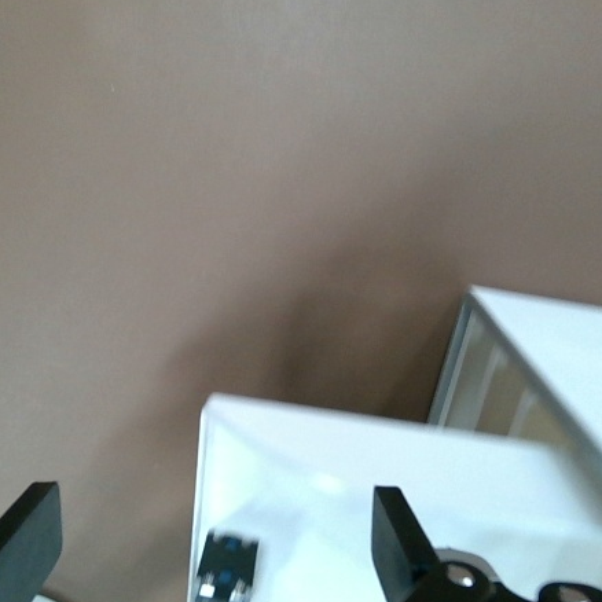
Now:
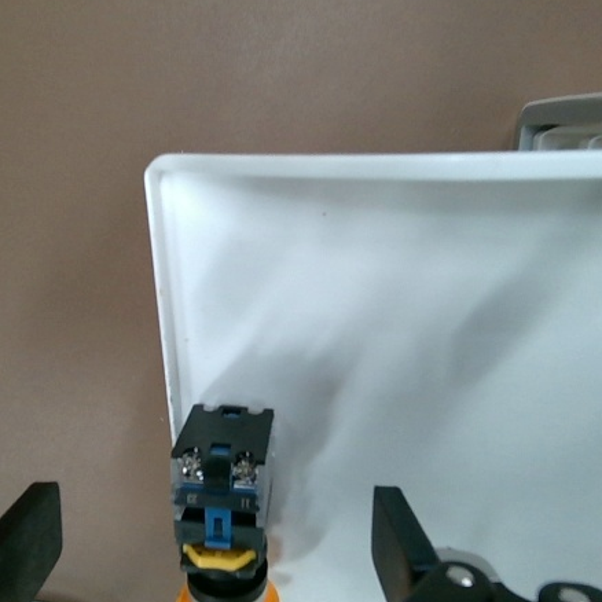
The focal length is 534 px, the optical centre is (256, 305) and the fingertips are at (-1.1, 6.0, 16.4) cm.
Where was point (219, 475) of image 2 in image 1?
[223, 596]
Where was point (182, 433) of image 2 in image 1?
[202, 559]
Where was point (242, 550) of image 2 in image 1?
out of view
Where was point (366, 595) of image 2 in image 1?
out of view
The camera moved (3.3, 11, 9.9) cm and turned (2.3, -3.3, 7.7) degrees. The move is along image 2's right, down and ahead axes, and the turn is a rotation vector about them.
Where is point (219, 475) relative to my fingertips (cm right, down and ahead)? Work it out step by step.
In image 1: (223, 596)
Lens distortion: small
Without the rotation = (223, 596) rotated by (-2.3, 3.3, -7.7) degrees = (295, 624)
Shift in y = 624 - 475 = 149 px
Pixels from centre = 624 - 305 = 319 px
Depth = (focal length * move down - pixels from centre * move ahead) / shift = (534 * 11 - 319 * 9.9) / 149 = (5874 - 3158.1) / 149 = 2715.9 / 149 = 18.2 cm
Right of the camera = (x - centre x) * depth / focal length = (219 - 256) * 18.2 / 534 = -1.3 cm
Down from the camera = (y - centre y) * depth / focal length = (475 - 305) * 18.2 / 534 = 5.8 cm
Offset = (right, down, depth) - fingertips = (-1.3, 5.8, 18.2) - (-1.1, 6.0, 16.4) = (-0.2, -0.2, 1.8) cm
Between the fingers? no
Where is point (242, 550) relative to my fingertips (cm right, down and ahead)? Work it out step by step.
In image 1: out of view, so can't triangulate
Depth by eye: about 18.5 cm
Right of the camera = (x - centre x) * depth / focal length = (242 - 256) * 18.5 / 534 = -0.5 cm
Down from the camera = (y - centre y) * depth / focal length = (550 - 305) * 18.5 / 534 = 8.5 cm
Offset = (right, down, depth) - fingertips = (-0.5, 8.5, 18.5) - (-1.1, 6.0, 16.4) = (0.6, 2.5, 2.1) cm
Between the fingers? no
